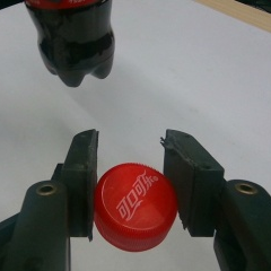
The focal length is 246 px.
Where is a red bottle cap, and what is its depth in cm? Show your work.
Position in the image: (135, 205)
Edges: (135, 163), (135, 251)
Size in the image = 251 - 163 = 88 px
Real size ≈ 2.9 cm
Distance from the camera = focal length · real size / size in the image = 246 · 2.9 / 88 = 8.1 cm
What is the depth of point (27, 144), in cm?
27.7
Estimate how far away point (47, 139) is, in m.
0.280
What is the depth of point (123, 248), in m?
0.079
